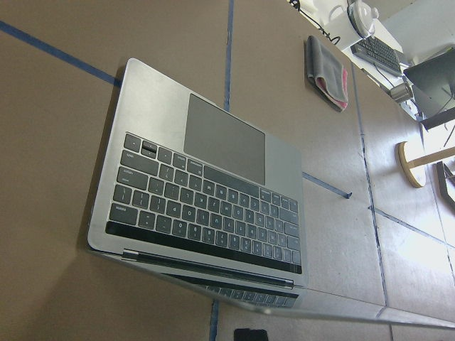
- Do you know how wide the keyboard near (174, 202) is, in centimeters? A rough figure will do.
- 10 cm
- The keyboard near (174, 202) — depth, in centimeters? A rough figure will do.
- 35 cm
